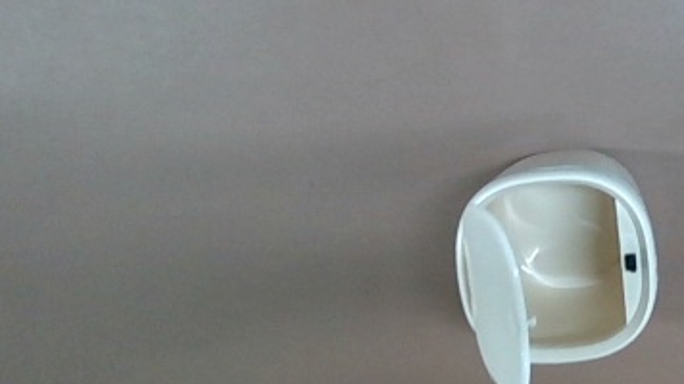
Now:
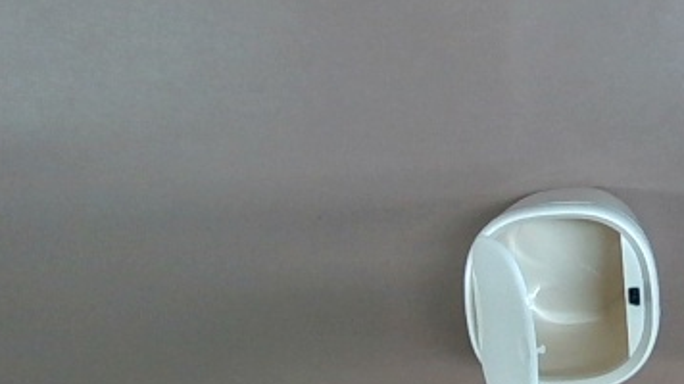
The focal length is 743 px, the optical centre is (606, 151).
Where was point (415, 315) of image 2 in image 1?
[412, 281]
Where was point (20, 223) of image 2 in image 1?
[9, 195]
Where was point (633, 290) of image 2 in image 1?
[629, 257]
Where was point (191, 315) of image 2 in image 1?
[186, 285]
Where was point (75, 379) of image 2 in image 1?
[76, 349]
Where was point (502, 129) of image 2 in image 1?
[494, 91]
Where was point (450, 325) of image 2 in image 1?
[448, 291]
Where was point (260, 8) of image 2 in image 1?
out of view
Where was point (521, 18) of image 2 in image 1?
out of view
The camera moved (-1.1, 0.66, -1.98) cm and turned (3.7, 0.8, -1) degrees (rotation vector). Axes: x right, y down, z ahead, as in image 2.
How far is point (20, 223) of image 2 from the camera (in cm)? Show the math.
In image 1: (9, 195)
Lens distortion: too large to triangulate
Estimated depth: about 65.1 cm
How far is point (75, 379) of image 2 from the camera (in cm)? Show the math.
In image 1: (76, 349)
Lens distortion: too large to triangulate
Estimated depth: about 66.3 cm
